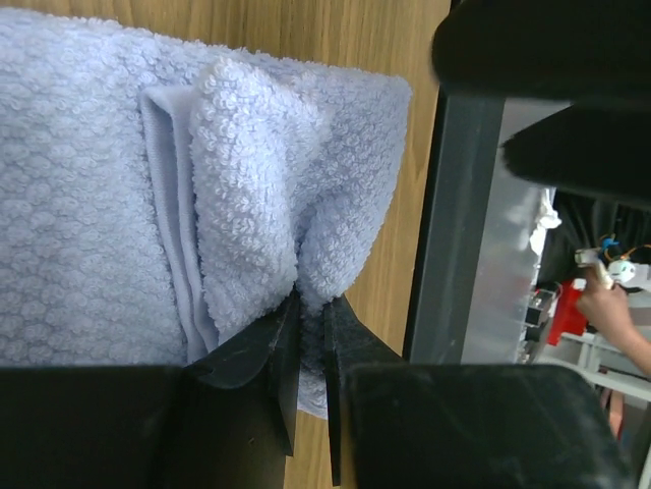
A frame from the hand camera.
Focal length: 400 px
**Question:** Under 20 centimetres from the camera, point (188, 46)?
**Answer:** Yes

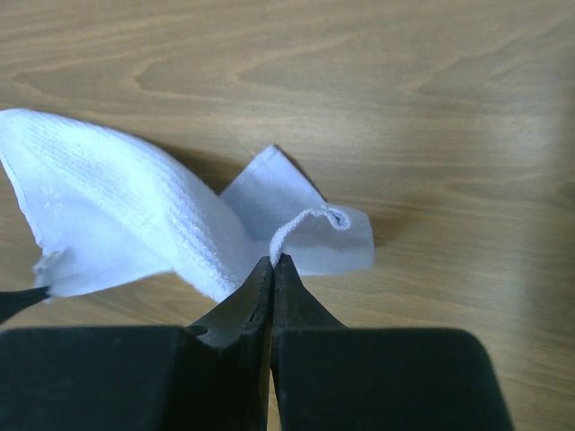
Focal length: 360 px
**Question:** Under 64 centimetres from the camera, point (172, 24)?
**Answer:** Yes

